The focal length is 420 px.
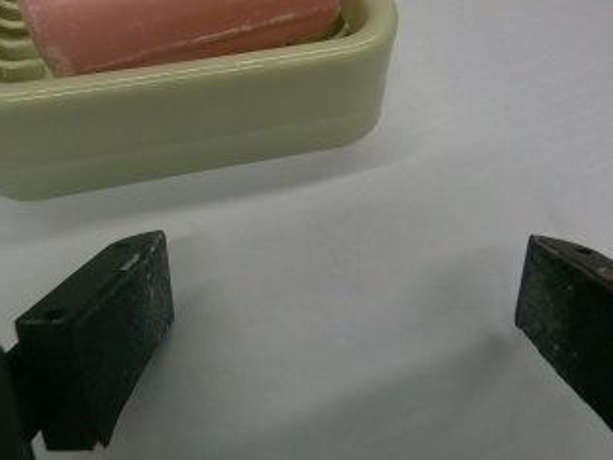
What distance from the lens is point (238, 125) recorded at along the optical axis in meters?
0.110

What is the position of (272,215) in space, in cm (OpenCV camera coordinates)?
(-0.9, -0.4, 11.6)

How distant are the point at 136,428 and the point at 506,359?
0.286 feet

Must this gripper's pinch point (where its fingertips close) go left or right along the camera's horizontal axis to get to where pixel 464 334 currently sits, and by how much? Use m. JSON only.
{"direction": "right", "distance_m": 0.031}

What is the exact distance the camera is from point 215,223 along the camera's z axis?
114 mm

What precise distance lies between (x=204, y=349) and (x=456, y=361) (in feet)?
0.199

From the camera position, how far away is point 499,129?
0.134 meters

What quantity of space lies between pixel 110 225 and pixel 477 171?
4.23 inches

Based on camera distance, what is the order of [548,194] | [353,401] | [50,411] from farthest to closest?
[548,194], [353,401], [50,411]

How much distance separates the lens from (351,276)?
0.356ft

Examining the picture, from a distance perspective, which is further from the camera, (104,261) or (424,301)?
(424,301)

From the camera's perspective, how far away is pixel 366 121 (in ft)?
0.408

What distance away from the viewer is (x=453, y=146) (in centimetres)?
13.0

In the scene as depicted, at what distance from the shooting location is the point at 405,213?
0.118 m

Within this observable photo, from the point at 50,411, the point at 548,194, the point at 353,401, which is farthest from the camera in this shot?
the point at 548,194

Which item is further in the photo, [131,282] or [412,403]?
[412,403]

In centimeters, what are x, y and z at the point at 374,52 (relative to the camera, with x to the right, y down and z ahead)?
(1.7, -4.5, 10.4)

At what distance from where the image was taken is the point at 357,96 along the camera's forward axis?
0.371ft

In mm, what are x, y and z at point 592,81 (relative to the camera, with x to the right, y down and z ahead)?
(101, -53, 147)

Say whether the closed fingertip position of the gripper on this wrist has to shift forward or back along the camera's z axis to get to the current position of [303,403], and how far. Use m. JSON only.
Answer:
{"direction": "back", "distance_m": 0.020}

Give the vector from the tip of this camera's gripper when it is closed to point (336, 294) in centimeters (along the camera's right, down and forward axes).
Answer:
(-0.1, 0.9, -0.7)

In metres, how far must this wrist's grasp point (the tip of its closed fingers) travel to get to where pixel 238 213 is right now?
0.030

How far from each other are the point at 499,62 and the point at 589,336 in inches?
4.40

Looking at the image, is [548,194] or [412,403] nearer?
[412,403]

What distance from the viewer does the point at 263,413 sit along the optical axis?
93 mm

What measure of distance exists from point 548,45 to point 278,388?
155mm
